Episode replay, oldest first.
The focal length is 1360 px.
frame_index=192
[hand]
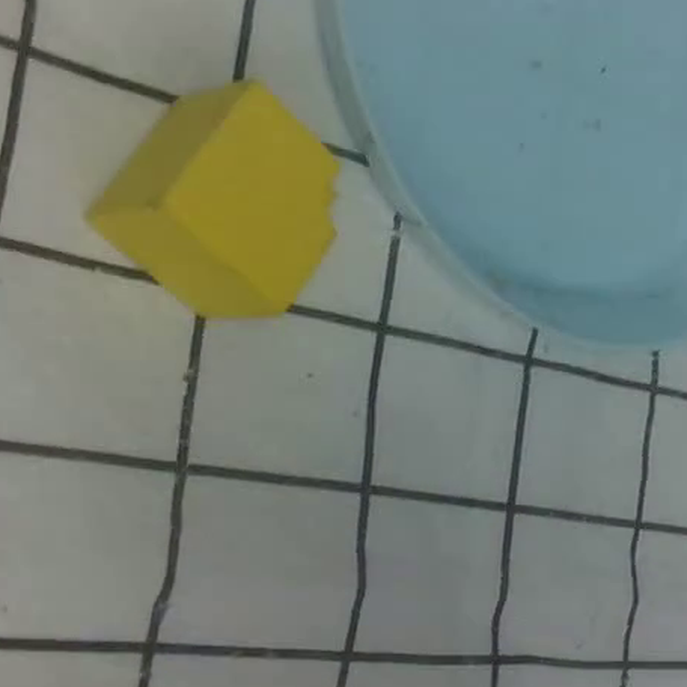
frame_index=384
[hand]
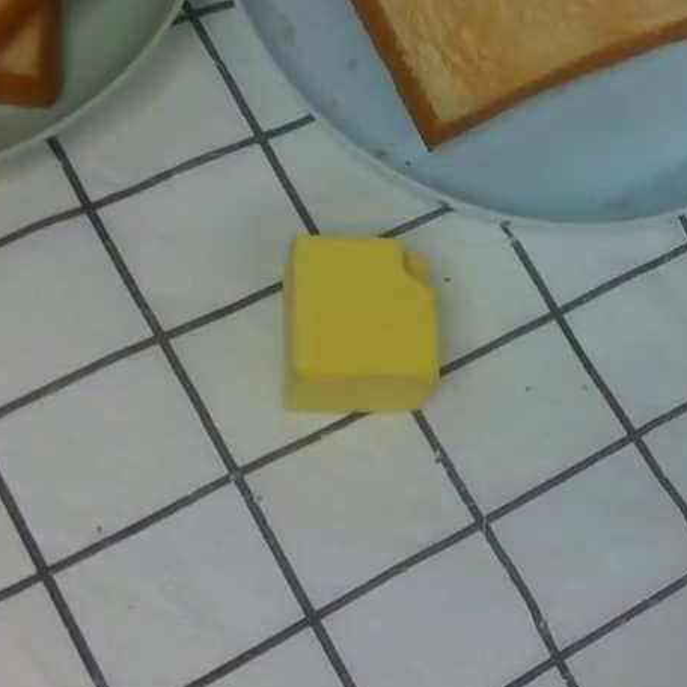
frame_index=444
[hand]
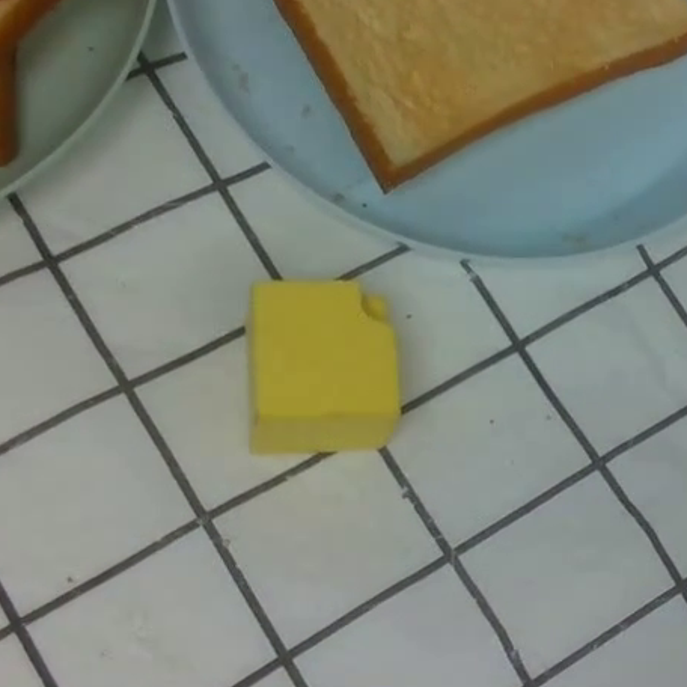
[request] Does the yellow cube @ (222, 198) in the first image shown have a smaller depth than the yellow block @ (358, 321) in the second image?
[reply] Yep
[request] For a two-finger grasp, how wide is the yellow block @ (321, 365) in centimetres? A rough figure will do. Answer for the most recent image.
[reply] 4 cm
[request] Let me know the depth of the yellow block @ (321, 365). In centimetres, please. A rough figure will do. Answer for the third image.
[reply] 32 cm
